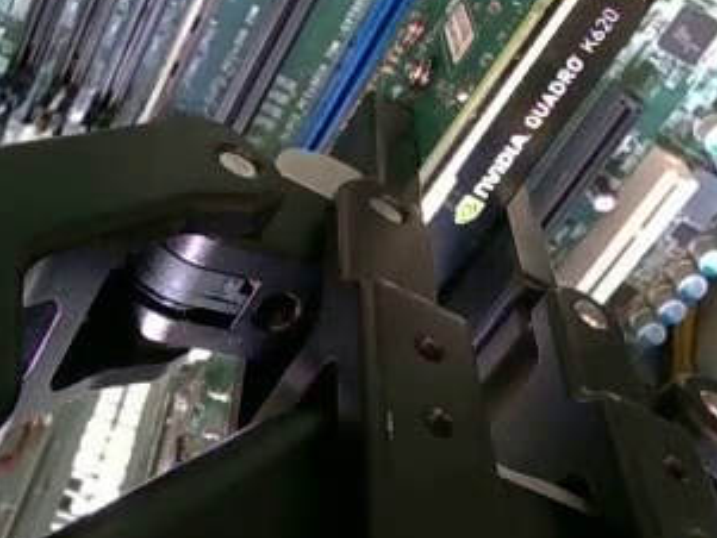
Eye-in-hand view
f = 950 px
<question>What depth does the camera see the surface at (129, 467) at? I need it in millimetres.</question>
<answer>roughly 238 mm</answer>
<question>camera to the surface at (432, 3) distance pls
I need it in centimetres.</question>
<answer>roughly 15.4 cm</answer>
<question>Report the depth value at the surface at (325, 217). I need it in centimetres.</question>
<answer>roughly 12.0 cm</answer>
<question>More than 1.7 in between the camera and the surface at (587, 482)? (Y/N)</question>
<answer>Y</answer>
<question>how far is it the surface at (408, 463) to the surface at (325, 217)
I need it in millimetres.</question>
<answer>roughly 49 mm</answer>
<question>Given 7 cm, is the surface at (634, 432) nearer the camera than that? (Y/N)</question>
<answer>N</answer>
